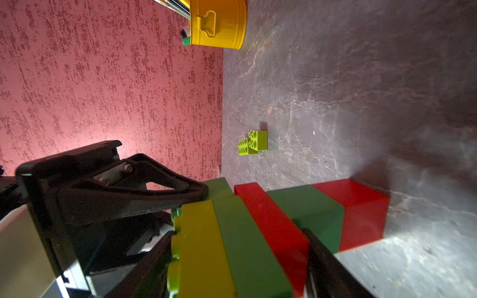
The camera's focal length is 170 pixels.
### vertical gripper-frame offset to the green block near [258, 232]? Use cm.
1.8 centimetres up.

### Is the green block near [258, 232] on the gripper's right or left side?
Right.

